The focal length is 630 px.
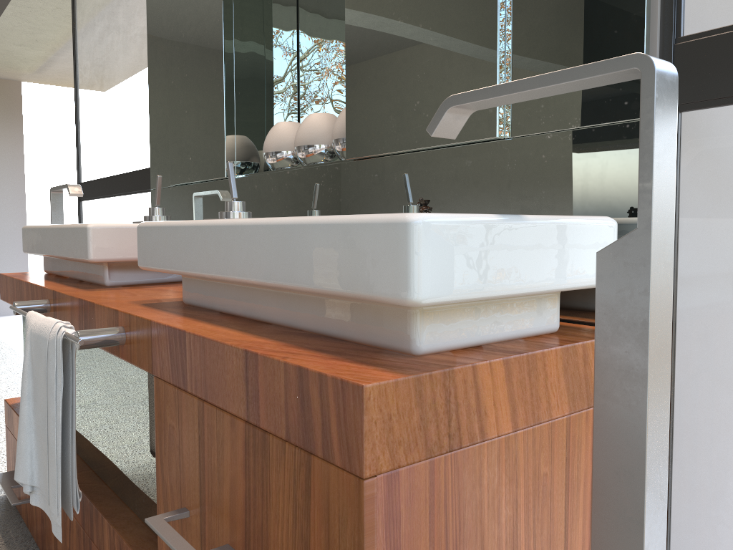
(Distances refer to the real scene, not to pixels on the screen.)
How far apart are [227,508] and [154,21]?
6.05 ft

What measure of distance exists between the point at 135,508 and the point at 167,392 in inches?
16.7

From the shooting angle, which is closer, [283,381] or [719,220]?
[283,381]

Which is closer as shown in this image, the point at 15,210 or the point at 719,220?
the point at 719,220

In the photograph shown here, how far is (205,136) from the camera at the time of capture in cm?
181

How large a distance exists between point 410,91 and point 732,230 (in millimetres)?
4439

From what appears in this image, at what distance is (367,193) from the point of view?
127 centimetres

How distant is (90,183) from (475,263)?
2.87 meters

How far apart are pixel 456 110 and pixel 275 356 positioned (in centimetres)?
34

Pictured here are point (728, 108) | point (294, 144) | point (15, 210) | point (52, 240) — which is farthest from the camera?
point (15, 210)

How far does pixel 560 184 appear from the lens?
36.3 inches

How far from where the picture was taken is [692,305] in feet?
15.6

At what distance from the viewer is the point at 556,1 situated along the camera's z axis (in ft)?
3.00

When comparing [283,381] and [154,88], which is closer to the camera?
[283,381]

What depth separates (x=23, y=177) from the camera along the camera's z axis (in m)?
6.34

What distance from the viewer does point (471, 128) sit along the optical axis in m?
1.03

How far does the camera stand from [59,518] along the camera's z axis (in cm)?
106

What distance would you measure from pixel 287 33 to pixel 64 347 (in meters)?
1.12

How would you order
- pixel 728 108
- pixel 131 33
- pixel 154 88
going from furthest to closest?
pixel 131 33 → pixel 728 108 → pixel 154 88

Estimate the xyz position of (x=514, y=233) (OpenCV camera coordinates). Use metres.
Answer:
(0.15, -0.04, 0.67)

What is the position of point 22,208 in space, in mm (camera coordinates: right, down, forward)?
(-3438, -598, 6346)

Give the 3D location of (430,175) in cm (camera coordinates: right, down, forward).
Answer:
(11, -17, 113)

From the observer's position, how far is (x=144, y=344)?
3.19 feet
